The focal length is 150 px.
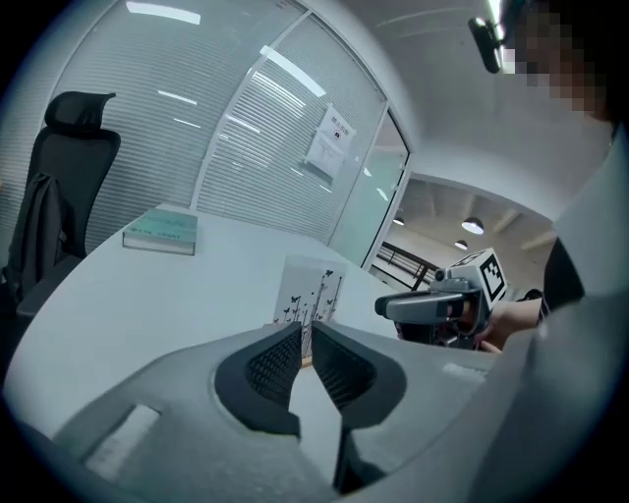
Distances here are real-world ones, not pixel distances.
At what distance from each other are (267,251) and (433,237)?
619.7cm

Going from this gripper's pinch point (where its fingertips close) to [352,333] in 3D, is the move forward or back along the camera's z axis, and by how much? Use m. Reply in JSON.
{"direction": "back", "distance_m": 0.027}

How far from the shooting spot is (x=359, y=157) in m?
1.154

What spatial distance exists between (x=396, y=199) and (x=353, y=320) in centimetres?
203.8

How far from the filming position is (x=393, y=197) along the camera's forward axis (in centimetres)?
183.1

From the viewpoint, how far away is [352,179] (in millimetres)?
1211

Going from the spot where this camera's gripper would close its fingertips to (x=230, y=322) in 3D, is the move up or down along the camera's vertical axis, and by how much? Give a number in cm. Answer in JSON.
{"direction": "down", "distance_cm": 5.7}

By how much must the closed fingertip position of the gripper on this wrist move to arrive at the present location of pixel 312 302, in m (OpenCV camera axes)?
(-0.009, 0.008, 0.058)

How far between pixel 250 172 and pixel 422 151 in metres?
2.418

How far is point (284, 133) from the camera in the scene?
0.748m

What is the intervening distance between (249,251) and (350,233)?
50.15 inches

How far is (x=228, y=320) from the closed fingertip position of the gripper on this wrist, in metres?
0.170

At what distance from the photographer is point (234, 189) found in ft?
2.388

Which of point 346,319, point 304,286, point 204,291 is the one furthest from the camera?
point 346,319

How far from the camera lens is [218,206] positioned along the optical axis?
713 millimetres

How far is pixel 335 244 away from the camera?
1479 mm

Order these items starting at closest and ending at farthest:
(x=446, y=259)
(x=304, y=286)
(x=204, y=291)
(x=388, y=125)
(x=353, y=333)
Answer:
(x=353, y=333) → (x=304, y=286) → (x=204, y=291) → (x=388, y=125) → (x=446, y=259)

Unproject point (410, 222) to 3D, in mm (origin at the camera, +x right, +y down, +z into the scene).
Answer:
(3876, -1090, 5266)

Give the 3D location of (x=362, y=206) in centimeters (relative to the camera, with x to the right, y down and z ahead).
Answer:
(51.6, -45.5, 149.3)

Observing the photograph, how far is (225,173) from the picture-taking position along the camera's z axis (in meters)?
0.668

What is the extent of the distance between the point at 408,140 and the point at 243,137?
2001 millimetres

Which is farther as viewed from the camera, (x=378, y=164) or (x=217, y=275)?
(x=378, y=164)

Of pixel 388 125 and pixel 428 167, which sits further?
pixel 428 167

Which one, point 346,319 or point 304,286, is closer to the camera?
point 304,286

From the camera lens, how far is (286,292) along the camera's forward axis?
0.148 meters

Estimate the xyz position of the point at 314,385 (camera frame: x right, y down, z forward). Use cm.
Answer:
(0.2, 17.3, 14.9)

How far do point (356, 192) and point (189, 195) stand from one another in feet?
4.204
